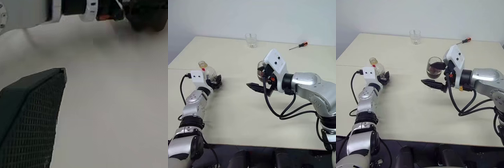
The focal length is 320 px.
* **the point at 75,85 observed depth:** 346 mm
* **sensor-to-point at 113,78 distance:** 348 mm
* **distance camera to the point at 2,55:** 382 mm
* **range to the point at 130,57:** 366 mm
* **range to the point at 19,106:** 75 mm
